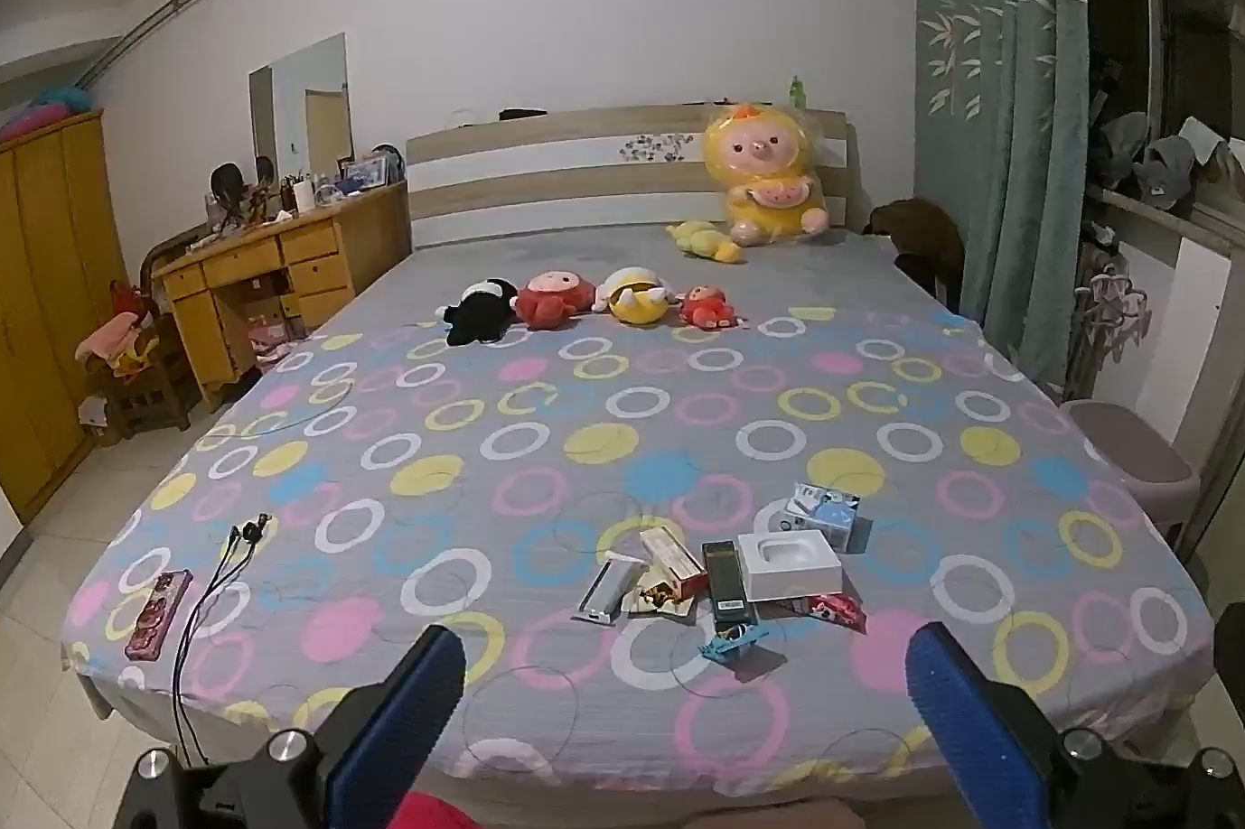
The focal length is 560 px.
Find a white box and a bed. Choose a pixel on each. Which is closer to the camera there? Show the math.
White box: at (793, 563), depth ≈ 53.8 cm
Bed: at (527, 372), depth ≈ 101.9 cm
Depths: 53.8 < 101.9
Answer: white box
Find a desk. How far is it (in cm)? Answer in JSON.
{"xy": [318, 274], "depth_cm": 164.8}
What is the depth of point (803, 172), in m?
1.68
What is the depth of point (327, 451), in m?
0.82
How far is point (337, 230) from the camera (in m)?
1.55
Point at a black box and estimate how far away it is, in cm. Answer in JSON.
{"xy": [726, 583], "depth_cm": 56.7}
